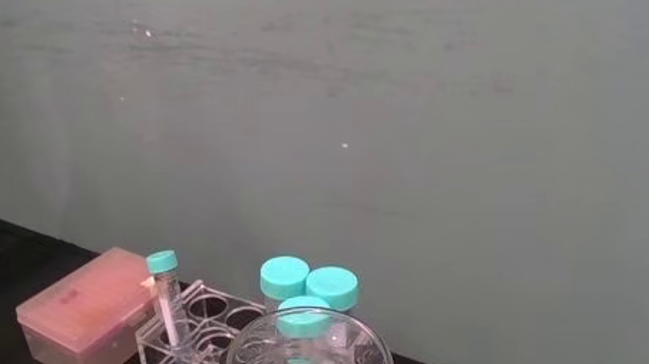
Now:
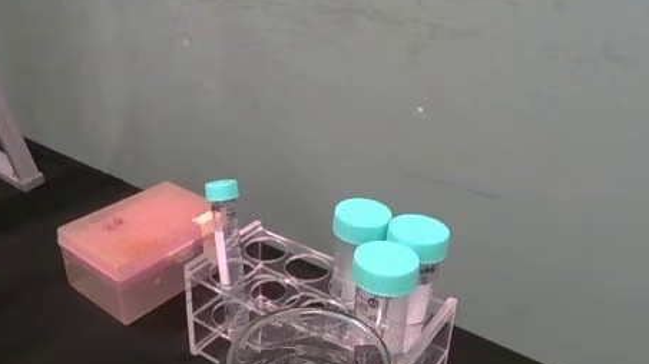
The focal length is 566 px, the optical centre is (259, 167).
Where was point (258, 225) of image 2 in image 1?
[200, 284]
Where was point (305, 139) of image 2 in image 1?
[245, 181]
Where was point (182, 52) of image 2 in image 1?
[120, 108]
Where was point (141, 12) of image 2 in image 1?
[76, 73]
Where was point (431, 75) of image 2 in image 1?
[350, 115]
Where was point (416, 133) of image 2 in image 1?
[344, 168]
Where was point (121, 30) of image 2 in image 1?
[58, 91]
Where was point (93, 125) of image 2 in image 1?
[41, 183]
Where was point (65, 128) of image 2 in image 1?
[13, 187]
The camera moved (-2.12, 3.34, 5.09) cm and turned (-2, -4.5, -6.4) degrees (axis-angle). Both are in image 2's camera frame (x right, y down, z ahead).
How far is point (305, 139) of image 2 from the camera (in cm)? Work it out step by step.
Match in image 1: (245, 181)
Lens distortion: small
With the camera's turn undone = (245, 181) rotated by (2, 4.5, 6.4) degrees = (289, 162)
Parallax in y = 162 − 139 = 23 px
Pixels from centre = 162 − 167 = -5 px
Depth = (focal length × move down − pixels from centre × move ahead) ÷ parallax = (566 × 3.34 − (-5) × 5.09) ÷ 23 = (1890.44 − (-25.45)) ÷ 23 = 1915.89 ÷ 23 = 83.3 cm
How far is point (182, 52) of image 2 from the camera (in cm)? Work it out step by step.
Match in image 1: (120, 108)
Lens distortion: small
With the camera's turn undone = (120, 108) rotated by (2, 4.5, 6.4) degrees = (174, 77)
Parallax in y = 77 − 52 = 25 px
Pixels from centre = 77 − 167 = -90 px
Depth = (focal length × move down − pixels from centre × move ahead) ÷ parallax = (566 × 3.34 − (-90) × 5.09) ÷ 25 = (1890.44 − (-458.1)) ÷ 25 = 2348.54 ÷ 25 = 93.9 cm
